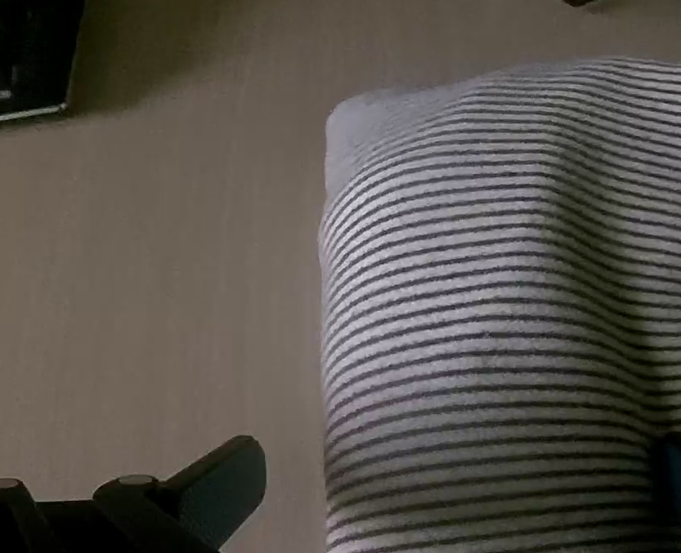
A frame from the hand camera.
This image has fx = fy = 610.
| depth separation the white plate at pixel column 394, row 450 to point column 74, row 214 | not in view |
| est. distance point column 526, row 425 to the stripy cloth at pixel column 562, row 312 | 0.028 m |
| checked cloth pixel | not in view |
